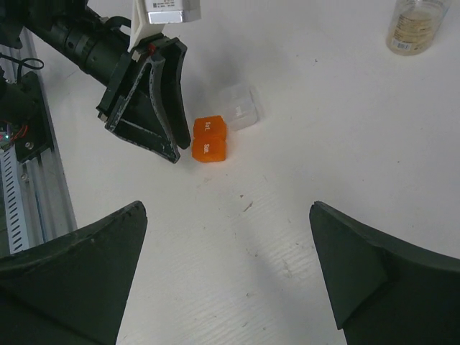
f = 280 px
<question>The bottle at (417, 18) sits on which side of the fingers, left or right?</question>
<answer>right</answer>
<question>What's the approach-axis offset to the bottle at (417, 18) from the fingertips, in centimetres?</question>
<answer>23.3</answer>
